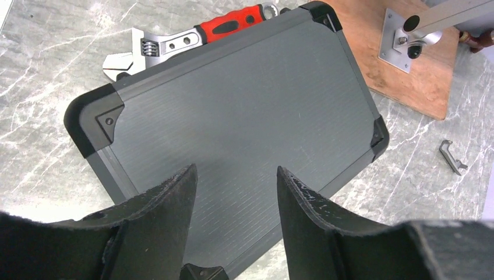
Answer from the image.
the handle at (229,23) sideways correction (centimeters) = 2.0 to the left
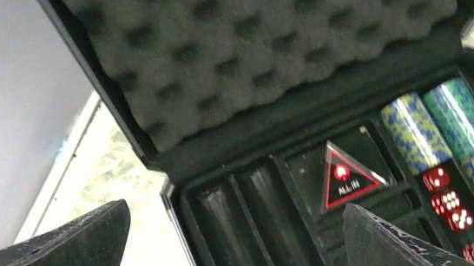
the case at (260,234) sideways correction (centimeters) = 1.4 to the right
